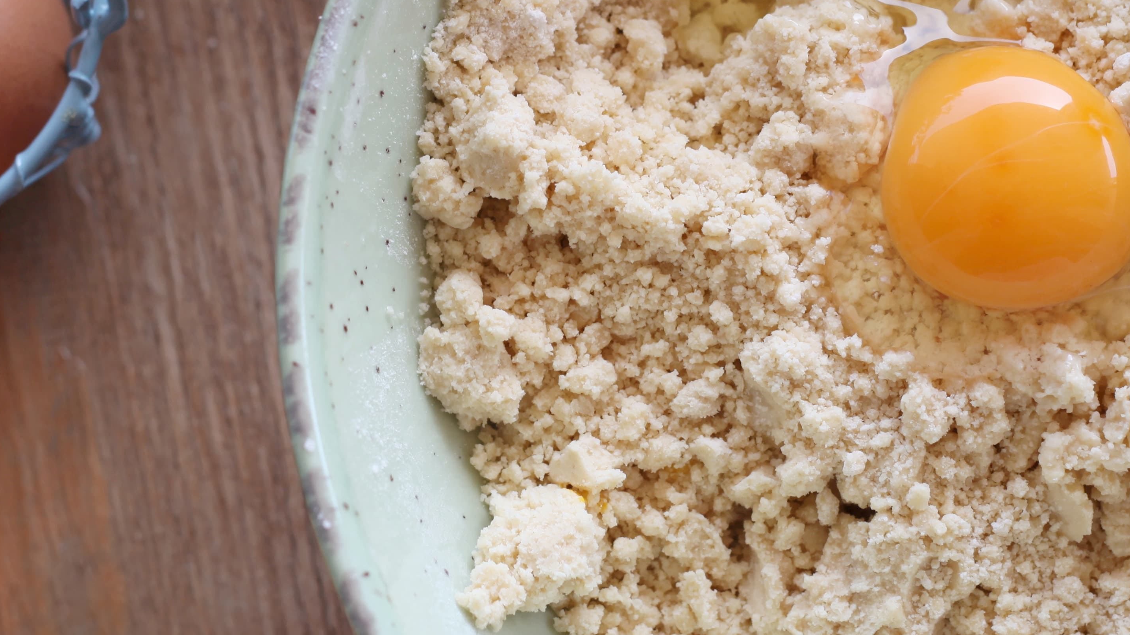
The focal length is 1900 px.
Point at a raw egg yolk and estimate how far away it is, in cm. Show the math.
Position in the image: (1011, 179)
Endpoints: (911, 82), (1108, 278)
Apparent size = √((1108 - 911)² + (278 - 82)²) = 278 px
Actual size ≈ 4.2 cm
Depth = focal length × actual size / apparent size = 1900 × 4.2 / 278 = 28.7 cm
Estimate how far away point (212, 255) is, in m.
0.34
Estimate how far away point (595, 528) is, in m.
0.28
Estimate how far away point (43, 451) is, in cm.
34.0
